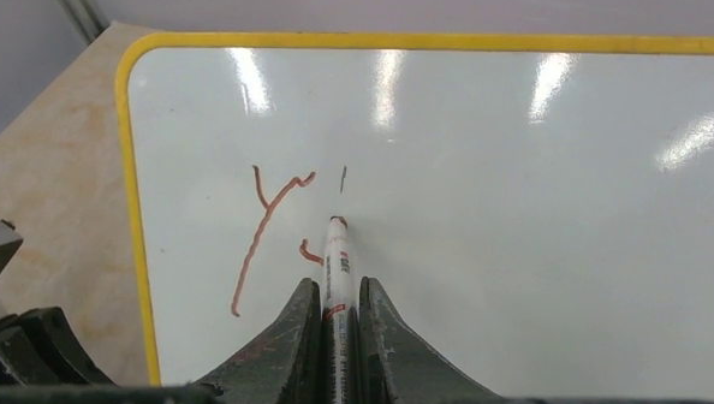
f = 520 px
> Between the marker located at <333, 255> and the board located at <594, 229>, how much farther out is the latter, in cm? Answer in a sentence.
The extra depth of the board located at <594, 229> over the marker located at <333, 255> is 3.4cm.
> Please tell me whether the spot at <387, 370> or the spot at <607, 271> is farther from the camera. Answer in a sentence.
Seen from the camera, of the spot at <387, 370> and the spot at <607, 271> the further one is the spot at <607, 271>.
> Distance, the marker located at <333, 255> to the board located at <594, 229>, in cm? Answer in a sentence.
The Euclidean distance from the marker located at <333, 255> to the board located at <594, 229> measures 10.4cm.
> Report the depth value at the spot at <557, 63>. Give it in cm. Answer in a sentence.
From where the picture was taken, the spot at <557, 63> is about 18.6cm away.
